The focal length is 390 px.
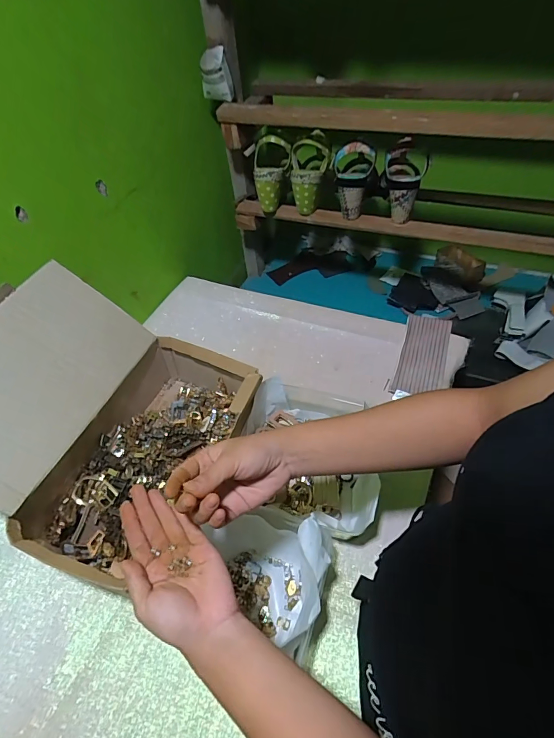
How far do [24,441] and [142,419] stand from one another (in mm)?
181

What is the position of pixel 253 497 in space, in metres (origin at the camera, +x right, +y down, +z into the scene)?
(-0.022, 0.120, 0.367)

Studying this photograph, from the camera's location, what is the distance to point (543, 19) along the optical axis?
72.6 centimetres

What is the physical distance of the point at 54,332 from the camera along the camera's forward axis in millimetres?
564

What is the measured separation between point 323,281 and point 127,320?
635 millimetres

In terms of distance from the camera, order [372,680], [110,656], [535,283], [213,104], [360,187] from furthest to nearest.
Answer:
[535,283]
[213,104]
[360,187]
[110,656]
[372,680]

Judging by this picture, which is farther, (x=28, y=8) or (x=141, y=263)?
(x=141, y=263)

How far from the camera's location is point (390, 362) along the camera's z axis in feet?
2.32

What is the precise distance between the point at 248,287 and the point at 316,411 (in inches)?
22.75

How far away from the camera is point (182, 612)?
313mm

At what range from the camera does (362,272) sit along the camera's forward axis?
112.0 centimetres

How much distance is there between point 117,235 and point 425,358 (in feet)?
1.96

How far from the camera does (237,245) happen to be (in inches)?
43.81

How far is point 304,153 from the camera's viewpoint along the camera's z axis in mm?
901

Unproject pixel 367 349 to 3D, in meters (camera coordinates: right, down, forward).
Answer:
(0.170, -0.037, 0.740)

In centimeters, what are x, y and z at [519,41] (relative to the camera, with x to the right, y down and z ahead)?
(46.4, -62.6, 75.2)

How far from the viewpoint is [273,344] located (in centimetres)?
76.4

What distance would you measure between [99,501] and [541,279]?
1157 millimetres

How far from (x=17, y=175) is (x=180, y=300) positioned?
0.36 meters

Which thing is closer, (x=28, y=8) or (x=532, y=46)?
(x=28, y=8)

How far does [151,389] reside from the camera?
0.70 metres

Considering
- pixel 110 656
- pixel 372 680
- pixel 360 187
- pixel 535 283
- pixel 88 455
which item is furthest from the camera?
pixel 535 283

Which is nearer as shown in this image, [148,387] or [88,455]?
[88,455]
